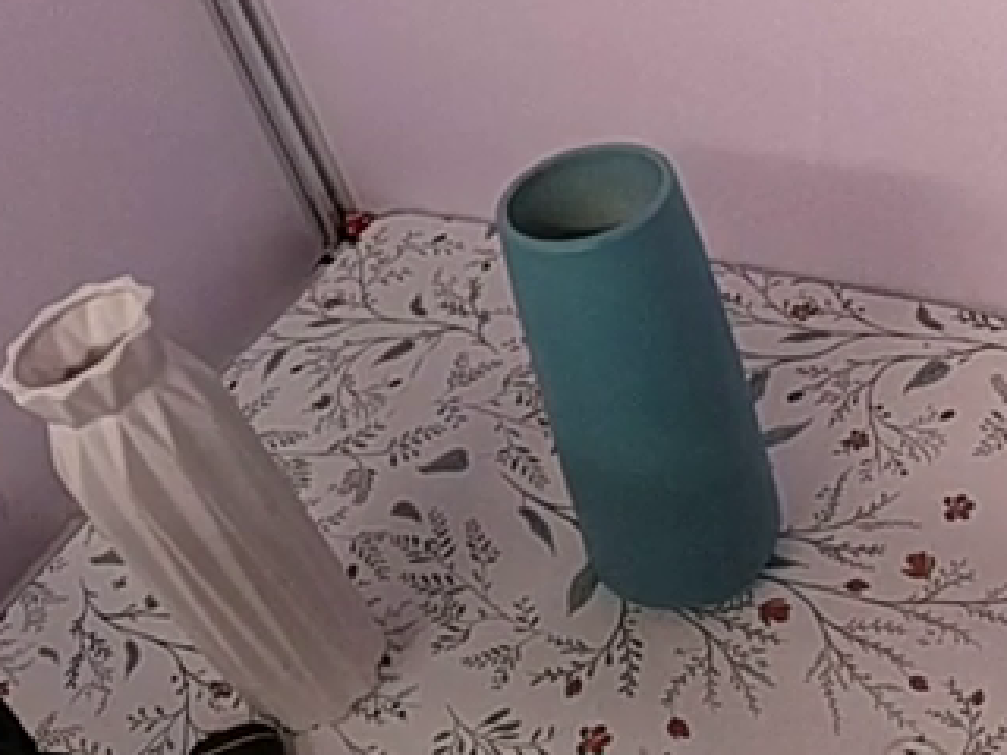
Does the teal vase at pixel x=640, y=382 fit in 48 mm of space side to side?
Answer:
No
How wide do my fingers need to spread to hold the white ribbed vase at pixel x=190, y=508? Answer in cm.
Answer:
About 7.7 cm, judging by the image.
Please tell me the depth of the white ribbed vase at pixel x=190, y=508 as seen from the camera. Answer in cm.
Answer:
That's 41.6 cm.
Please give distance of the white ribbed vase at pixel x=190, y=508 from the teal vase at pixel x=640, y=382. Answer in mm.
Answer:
184 mm
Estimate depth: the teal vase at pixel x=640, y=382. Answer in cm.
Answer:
Close to 41.4 cm.
